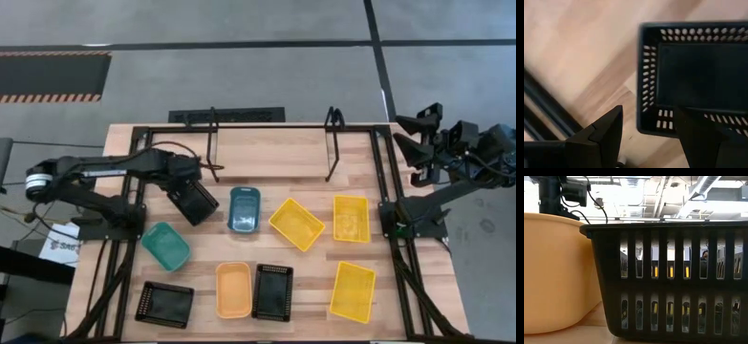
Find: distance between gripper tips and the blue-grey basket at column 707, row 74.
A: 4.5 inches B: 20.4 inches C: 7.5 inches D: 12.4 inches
A
